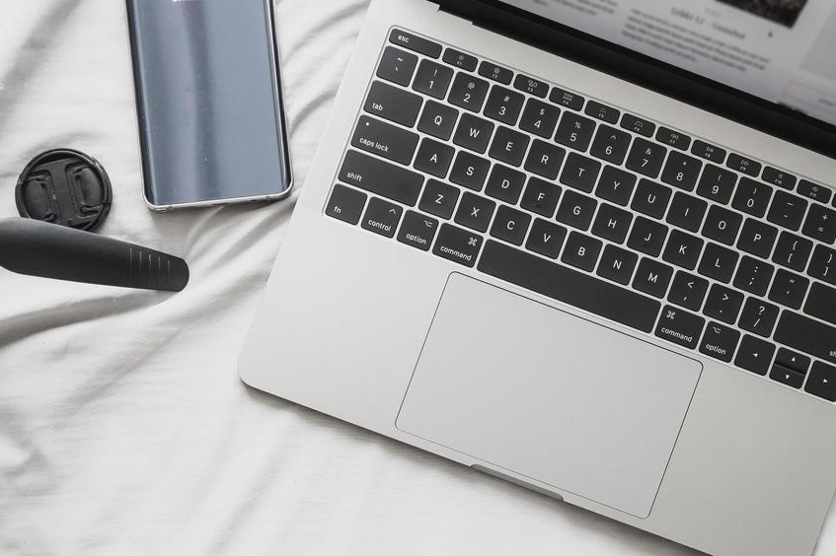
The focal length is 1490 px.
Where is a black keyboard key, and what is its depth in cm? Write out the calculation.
Location: (570, 286)
Endpoints: (483, 255), (654, 318)
Size in the image = sqrt((654 - 483)^2 + (318 - 255)^2) = 182 px
Actual size ≈ 9.1 cm
Distance from the camera = focal length * actual size / size in the image = 1490 * 9.1 / 182 = 74.5 cm
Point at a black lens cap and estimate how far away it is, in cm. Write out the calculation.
Location: (64, 189)
Endpoints: (19, 180), (112, 198)
Size in the image = sqrt((112 - 19)^2 + (198 - 180)^2) = 95 px
Actual size ≈ 4.8 cm
Distance from the camera = focal length * actual size / size in the image = 1490 * 4.8 / 95 = 75.3 cm
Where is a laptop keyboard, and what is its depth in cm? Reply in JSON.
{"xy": [612, 214], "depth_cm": 74.0}
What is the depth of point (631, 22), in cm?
71.7
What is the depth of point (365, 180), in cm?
73.7
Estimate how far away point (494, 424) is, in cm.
74.2
